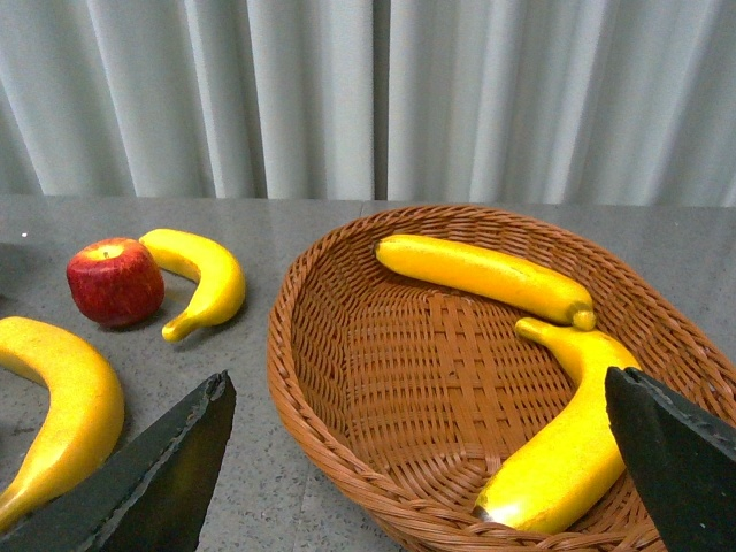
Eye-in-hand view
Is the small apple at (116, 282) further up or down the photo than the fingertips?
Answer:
Up.
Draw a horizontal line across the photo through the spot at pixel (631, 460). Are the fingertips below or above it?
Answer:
Above.
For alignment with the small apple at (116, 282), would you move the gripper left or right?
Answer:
Left.
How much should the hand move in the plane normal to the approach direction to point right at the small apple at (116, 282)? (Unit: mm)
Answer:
Left 203 mm, then down 107 mm.
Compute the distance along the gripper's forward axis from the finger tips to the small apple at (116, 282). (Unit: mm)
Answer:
~228 mm.
